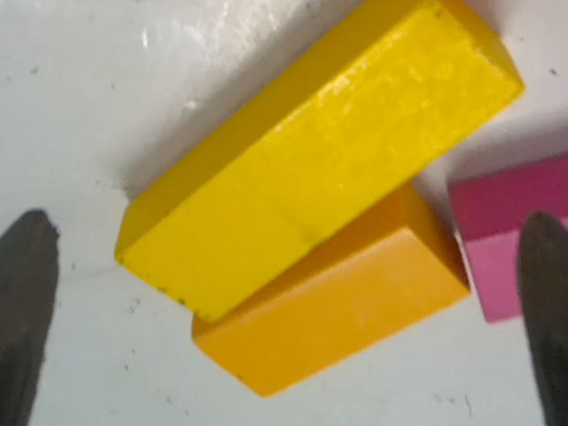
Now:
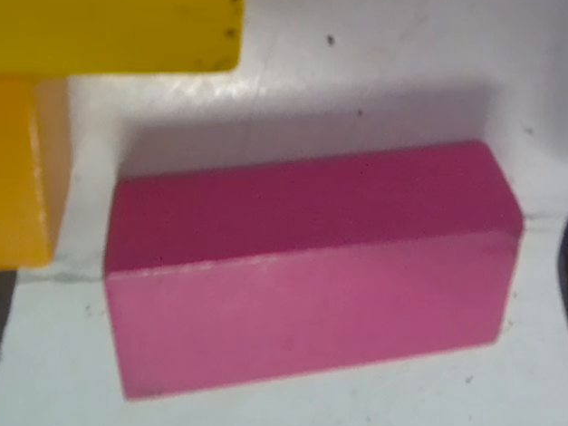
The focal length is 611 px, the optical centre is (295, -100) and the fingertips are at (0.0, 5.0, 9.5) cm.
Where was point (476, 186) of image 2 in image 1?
out of view
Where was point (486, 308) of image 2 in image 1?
out of view
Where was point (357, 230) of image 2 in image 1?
out of view
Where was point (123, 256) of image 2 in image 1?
[464, 234]
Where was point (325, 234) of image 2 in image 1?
out of view
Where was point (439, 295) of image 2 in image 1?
out of view
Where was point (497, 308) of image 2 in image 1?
out of view
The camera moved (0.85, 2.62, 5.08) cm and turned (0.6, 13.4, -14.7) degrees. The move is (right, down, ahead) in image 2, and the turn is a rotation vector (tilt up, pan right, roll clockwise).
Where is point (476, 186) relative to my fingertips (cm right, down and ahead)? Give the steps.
Same point in image 1: out of view, so can't triangulate
Depth ≈ 9.3 cm
Right of the camera ≈ 2.8 cm
Down from the camera ≈ 4.1 cm
Offset = (right, down, depth) - fingertips = (2.8, 4.1, 9.3) - (0.0, 5.0, 9.5) = (2.8, -0.9, -0.2) cm
Would closing now pinch that exact spot? maybe
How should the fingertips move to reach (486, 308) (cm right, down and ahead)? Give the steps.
Same point in image 1: out of view, so can't triangulate
Depth ≈ 9.3 cm
Right of the camera ≈ 2.9 cm
Down from the camera ≈ 5.8 cm
Offset = (right, down, depth) - fingertips = (2.9, 5.8, 9.3) - (0.0, 5.0, 9.5) = (2.9, 0.8, -0.2) cm
Would closing now pinch that exact spot? maybe
